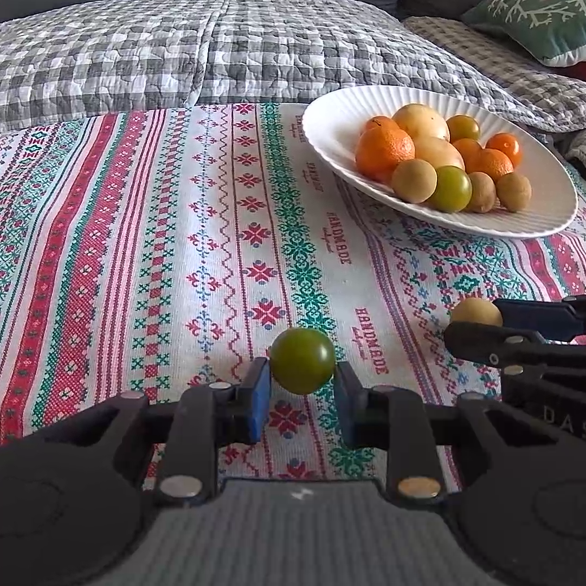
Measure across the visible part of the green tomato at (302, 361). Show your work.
True size ≈ 2.5 cm
Edge pixels: (302, 328), (302, 394)
Apparent size = 394 - 328 = 66 px
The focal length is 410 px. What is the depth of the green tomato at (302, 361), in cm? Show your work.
Distance = focal length × true size / apparent size = 410 × 2.5 / 66 = 15.5 cm
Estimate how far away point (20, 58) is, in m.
0.310
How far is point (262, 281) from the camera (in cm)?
21.5
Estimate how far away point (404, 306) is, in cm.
21.5
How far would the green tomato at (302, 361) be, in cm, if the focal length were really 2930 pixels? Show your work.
Distance = focal length × true size / apparent size = 2930 × 2.5 / 66 = 111.0 cm
